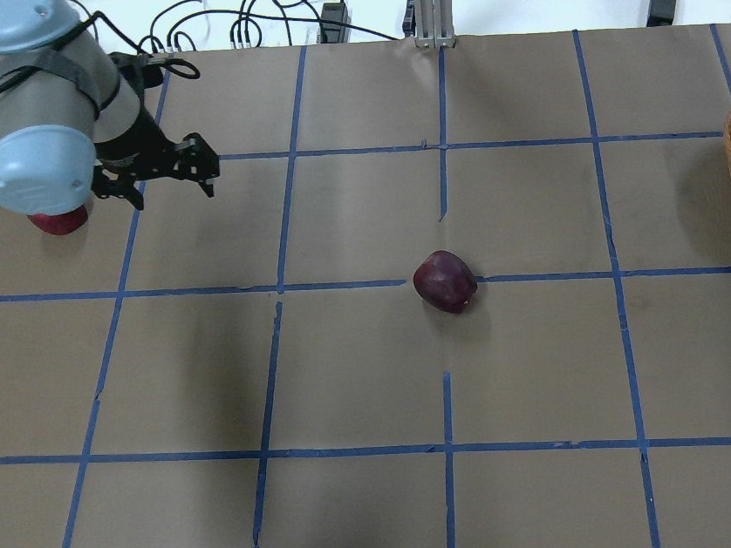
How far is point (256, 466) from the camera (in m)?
0.788
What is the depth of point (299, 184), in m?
0.974
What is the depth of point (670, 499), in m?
0.745
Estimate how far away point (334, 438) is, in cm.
79.9
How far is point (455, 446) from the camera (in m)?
0.788
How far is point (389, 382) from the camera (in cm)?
82.6
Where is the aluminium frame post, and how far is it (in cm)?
(433, 23), 102.2 cm
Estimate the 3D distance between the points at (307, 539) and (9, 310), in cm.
57.0
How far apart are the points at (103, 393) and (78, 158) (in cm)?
45.6
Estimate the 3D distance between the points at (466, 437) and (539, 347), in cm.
15.9
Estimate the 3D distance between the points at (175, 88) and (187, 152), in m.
0.440
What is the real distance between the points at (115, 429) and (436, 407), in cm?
43.4
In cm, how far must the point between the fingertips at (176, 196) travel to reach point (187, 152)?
10.6
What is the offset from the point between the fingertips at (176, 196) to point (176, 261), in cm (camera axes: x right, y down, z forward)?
-5.4, 7.9, 12.9
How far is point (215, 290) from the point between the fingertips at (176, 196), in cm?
16.3
